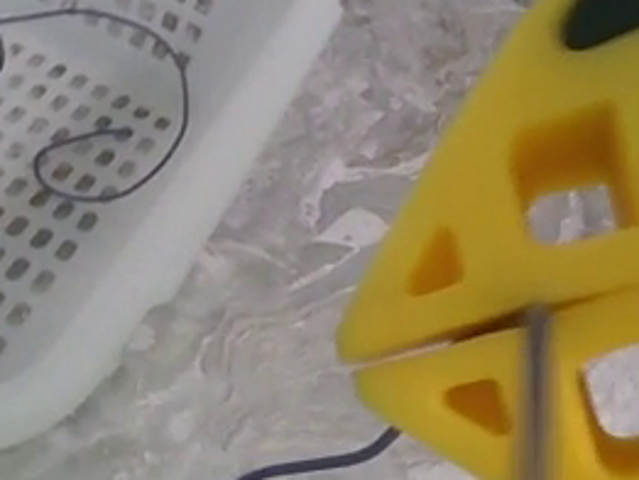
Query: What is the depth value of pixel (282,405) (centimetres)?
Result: about 35.4 cm
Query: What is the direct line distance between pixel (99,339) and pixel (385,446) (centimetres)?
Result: about 15.6 cm
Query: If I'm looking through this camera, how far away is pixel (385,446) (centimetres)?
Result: about 35.5 cm
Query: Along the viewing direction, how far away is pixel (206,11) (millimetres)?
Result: about 405 mm
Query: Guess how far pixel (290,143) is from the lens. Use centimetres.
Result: about 43.7 cm
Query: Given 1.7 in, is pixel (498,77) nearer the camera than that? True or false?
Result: false
